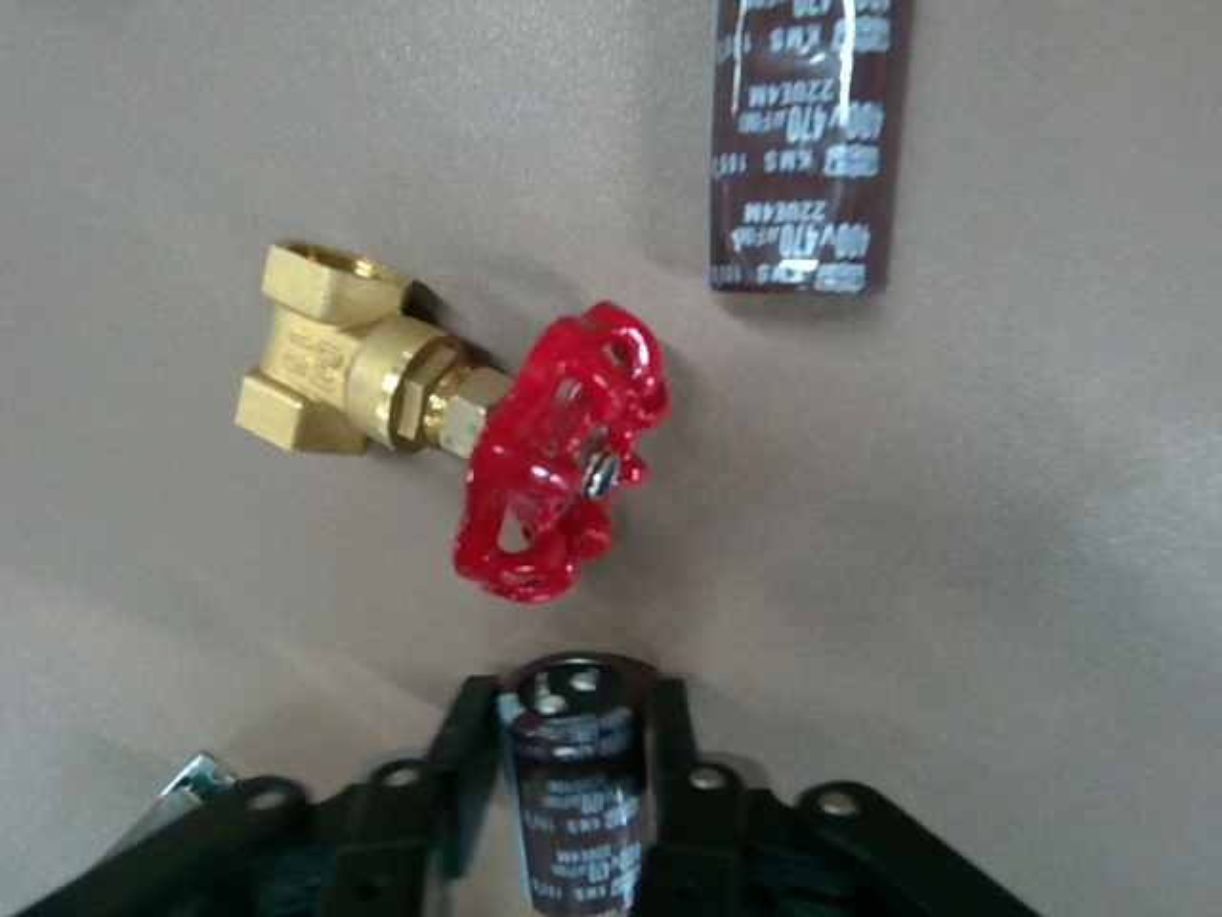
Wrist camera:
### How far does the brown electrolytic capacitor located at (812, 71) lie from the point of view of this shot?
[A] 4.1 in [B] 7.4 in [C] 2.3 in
A

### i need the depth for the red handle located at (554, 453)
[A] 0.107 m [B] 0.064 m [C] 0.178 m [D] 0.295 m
A

